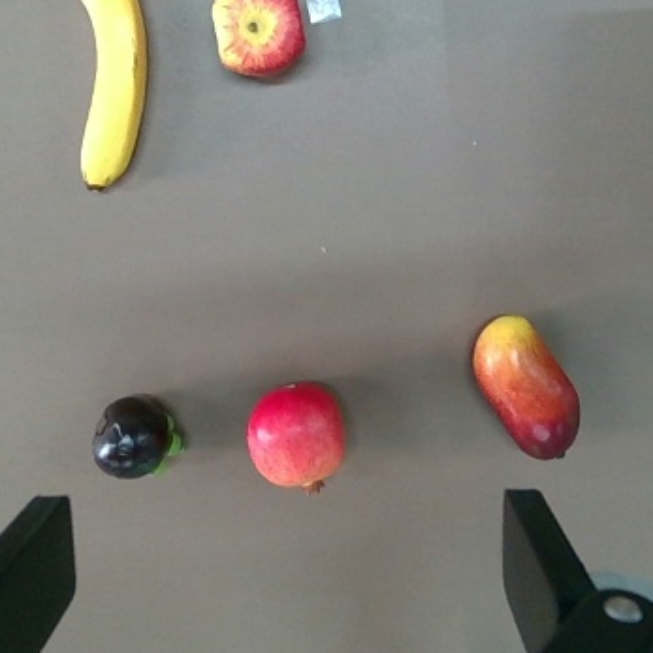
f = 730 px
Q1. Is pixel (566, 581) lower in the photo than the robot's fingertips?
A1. Yes.

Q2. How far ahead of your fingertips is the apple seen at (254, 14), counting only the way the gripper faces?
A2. 35.3 cm.

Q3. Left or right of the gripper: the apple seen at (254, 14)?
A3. Left.

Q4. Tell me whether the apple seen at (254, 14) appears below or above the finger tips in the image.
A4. Above.

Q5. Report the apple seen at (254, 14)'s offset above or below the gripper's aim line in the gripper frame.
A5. Up 18.3 cm.

